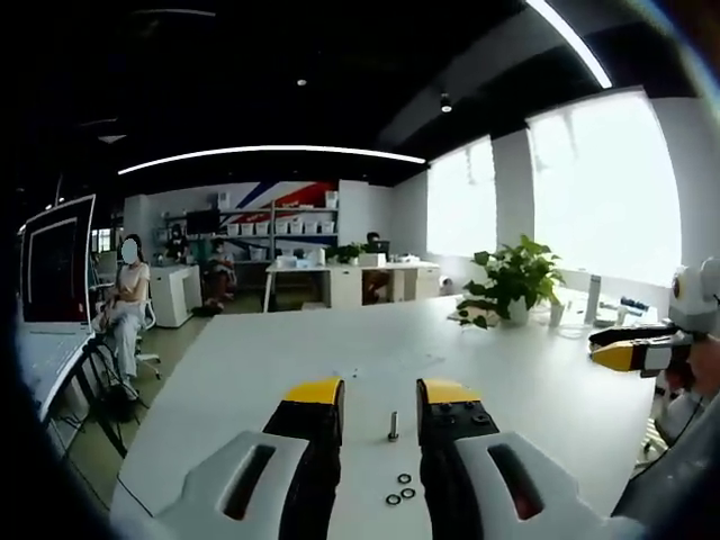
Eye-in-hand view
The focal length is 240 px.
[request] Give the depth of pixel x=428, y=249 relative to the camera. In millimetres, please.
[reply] about 4231 millimetres
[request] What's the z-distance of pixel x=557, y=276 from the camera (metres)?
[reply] about 0.691 metres
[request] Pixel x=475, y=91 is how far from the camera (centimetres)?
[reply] about 219.5 centimetres
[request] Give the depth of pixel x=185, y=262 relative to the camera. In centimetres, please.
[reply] about 313.6 centimetres
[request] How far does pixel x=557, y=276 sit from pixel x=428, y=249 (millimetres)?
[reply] about 3580 millimetres
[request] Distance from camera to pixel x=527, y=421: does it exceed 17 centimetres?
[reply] yes
